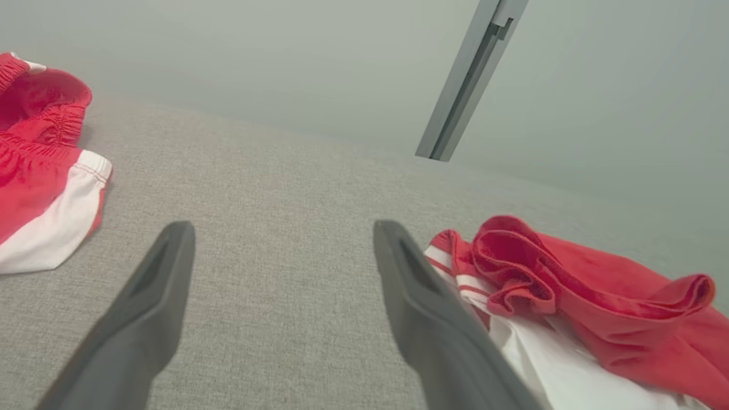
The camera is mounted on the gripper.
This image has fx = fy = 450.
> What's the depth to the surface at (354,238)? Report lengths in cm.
about 33.1 cm
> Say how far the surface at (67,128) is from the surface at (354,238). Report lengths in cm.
about 22.6 cm
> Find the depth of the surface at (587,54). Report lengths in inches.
about 30.0 in
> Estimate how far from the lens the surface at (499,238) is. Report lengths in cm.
about 28.0 cm
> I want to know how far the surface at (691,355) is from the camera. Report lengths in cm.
about 27.8 cm
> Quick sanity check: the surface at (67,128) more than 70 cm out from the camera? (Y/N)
N
